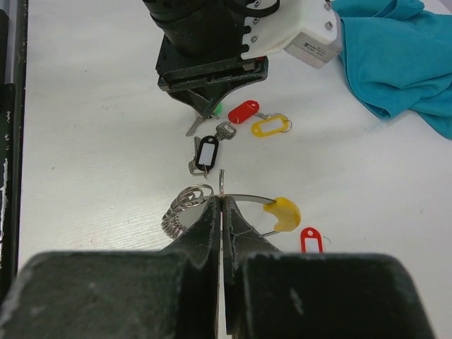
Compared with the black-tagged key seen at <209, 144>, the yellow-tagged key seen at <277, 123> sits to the right in the photo.
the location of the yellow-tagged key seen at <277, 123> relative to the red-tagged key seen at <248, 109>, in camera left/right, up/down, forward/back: 0.035 m to the right, 0.020 m down and 0.008 m back
